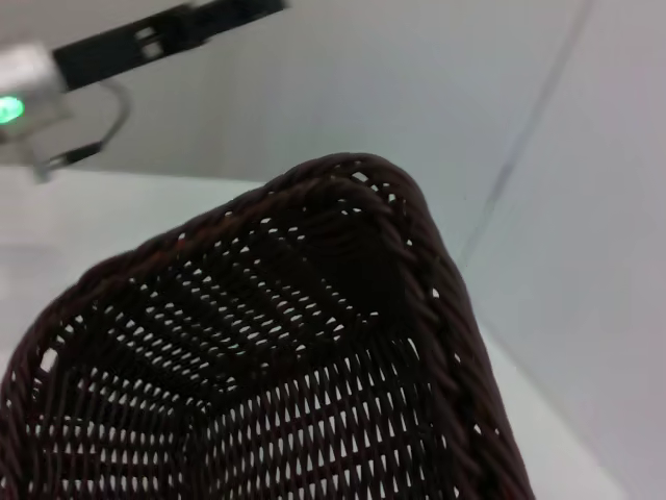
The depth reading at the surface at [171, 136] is 23 inches.
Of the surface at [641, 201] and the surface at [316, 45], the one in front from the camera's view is the surface at [641, 201].
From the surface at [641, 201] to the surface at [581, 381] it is 6 inches.
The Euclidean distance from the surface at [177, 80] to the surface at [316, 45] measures 5 inches.
